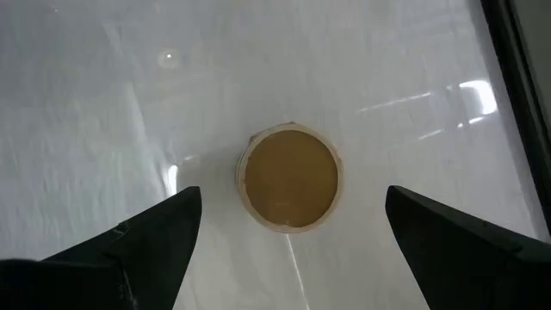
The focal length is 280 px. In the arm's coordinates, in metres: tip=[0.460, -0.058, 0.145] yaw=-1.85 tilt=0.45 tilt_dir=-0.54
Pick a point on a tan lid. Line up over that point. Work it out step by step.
Tan lid: pixel (289, 179)
Where the gripper would land: (283, 195)
Gap right in the picture ≈ 0.003 m
Gap up in the picture ≈ 0.009 m
Picture right, in the arm's axes = (cos(yaw), sin(yaw)) = (cos(-1.85), sin(-1.85)) = (-0.276, -0.961)
Picture up, in the arm's axes = (-sin(yaw), cos(yaw)) = (0.961, -0.276)
Move = gap right × picture right + gap up × picture up = 0.003 × (-0.276, -0.961) + 0.009 × (0.961, -0.276) = (0.008, -0.005) m
New position = tip + move = (0.460, -0.058) + (0.008, -0.005) = (0.468, -0.063) m
Distance to move = √(0.008² + (-0.005)²) = 0.009 m
Lined up already (within 0.02 m)? 0.009 < 0.02, so yes
